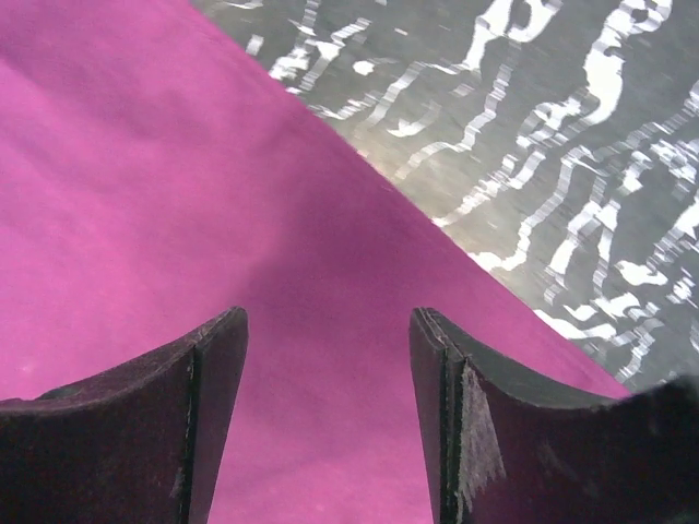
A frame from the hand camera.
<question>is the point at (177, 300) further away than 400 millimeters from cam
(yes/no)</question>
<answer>no</answer>
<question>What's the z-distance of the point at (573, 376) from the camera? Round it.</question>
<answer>24 centimeters</answer>
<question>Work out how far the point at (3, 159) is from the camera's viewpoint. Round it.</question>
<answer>19 centimeters</answer>
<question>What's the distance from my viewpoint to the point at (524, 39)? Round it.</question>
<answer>22 centimeters</answer>
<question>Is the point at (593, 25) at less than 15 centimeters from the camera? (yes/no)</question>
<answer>no</answer>
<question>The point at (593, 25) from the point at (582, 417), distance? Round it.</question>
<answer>24 centimeters</answer>
